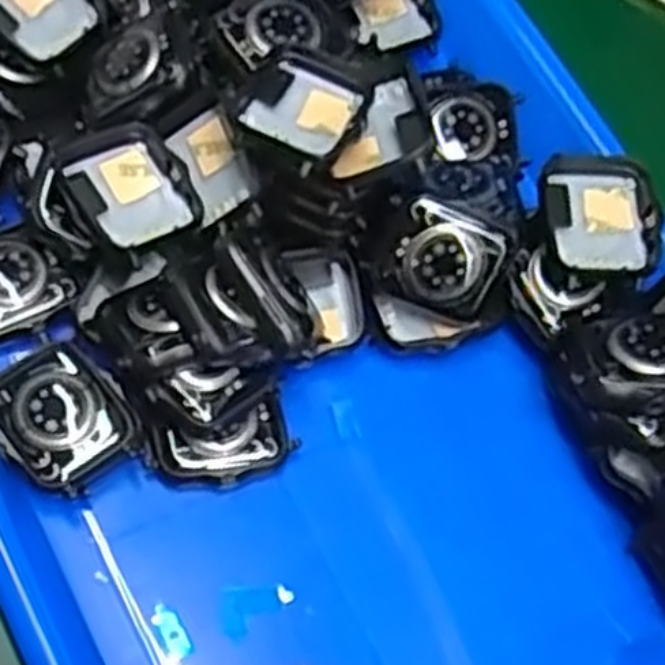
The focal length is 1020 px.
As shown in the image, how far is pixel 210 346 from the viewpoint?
307mm

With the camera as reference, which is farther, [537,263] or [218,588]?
[537,263]

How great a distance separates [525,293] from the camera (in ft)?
1.156

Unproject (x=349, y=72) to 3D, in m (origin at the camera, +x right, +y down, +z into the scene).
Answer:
(0.004, -0.082, 0.352)

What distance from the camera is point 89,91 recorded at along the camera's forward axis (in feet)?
1.176

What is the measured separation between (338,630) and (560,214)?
0.155m

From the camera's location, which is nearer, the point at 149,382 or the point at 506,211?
the point at 149,382

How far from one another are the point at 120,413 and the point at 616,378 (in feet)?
0.498

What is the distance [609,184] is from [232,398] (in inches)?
5.79

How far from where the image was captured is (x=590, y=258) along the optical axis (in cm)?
34.9

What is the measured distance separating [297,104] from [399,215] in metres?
0.048

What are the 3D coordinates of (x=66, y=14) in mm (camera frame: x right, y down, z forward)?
(-94, -109, 373)

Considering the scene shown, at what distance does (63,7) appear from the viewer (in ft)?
1.226

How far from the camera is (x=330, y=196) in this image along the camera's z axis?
1.098ft

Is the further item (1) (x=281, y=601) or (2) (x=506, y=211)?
(2) (x=506, y=211)

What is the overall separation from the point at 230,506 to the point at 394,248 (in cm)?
9.9

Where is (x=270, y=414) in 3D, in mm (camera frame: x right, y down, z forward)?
(-20, 26, 324)

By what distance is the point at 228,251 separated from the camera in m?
0.318

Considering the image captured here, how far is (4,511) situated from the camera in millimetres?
300

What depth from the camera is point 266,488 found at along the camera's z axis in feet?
1.067

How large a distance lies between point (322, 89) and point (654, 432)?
0.492 ft
